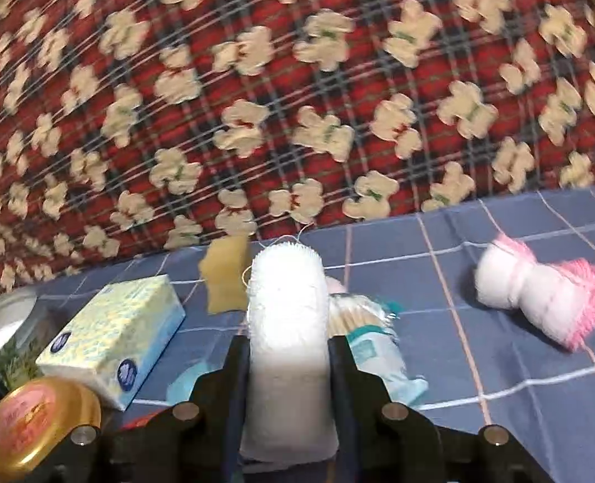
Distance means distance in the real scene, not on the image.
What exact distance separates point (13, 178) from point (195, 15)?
0.45 meters

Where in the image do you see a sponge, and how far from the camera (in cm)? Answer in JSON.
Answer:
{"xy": [224, 284], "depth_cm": 30.7}

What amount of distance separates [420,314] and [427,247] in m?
0.12

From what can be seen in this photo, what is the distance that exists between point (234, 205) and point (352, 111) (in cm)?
20.2

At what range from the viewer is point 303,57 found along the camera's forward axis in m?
0.36

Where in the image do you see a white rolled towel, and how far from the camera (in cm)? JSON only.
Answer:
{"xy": [287, 320], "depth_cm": 11.2}

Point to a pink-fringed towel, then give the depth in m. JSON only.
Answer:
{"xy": [541, 295], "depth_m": 0.186}

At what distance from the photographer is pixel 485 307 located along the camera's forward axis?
0.24 meters

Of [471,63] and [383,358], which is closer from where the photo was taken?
[383,358]

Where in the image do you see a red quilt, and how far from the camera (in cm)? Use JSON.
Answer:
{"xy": [283, 59], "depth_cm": 36.4}

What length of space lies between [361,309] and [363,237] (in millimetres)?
196

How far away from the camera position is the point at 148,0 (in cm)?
32.2

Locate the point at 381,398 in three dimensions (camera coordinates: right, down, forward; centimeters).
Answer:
(2.3, 4.2, 8.4)

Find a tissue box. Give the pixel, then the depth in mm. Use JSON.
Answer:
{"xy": [116, 337], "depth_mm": 237}

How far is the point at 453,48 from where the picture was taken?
33.5cm

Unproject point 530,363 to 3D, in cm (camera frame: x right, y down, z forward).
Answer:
(15.3, 7.7, 17.5)

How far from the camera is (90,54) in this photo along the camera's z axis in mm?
357

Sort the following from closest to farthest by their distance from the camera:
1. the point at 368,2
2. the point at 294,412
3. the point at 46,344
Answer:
1. the point at 294,412
2. the point at 46,344
3. the point at 368,2

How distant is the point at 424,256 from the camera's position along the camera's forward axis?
334 millimetres

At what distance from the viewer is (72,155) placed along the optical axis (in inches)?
16.91

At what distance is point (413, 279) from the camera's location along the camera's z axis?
303 millimetres

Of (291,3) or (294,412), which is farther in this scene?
(291,3)
